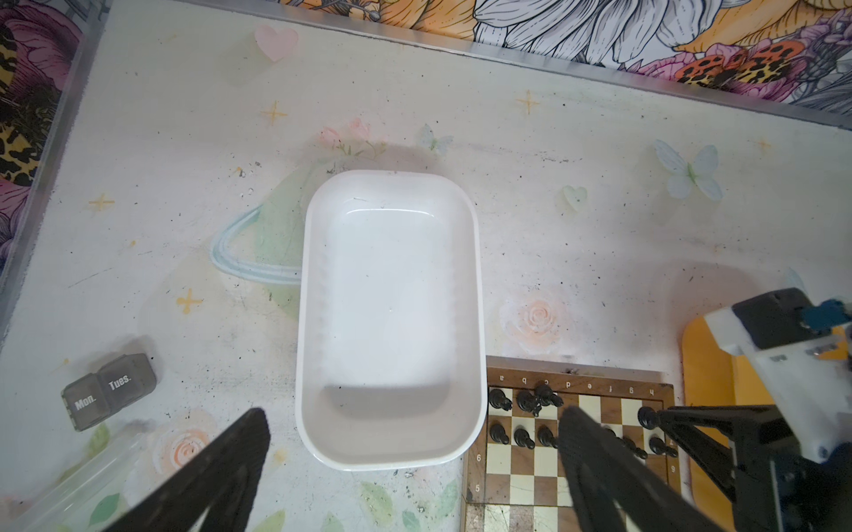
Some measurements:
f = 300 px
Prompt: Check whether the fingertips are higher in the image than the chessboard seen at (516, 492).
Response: yes

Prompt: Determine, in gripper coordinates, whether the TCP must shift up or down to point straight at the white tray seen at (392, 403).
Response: down

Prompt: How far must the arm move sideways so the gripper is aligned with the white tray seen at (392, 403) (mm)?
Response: left: 22

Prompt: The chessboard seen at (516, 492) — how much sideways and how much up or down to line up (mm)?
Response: right: 104 / down: 246

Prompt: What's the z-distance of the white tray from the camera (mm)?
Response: 312

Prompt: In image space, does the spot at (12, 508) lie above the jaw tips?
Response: no

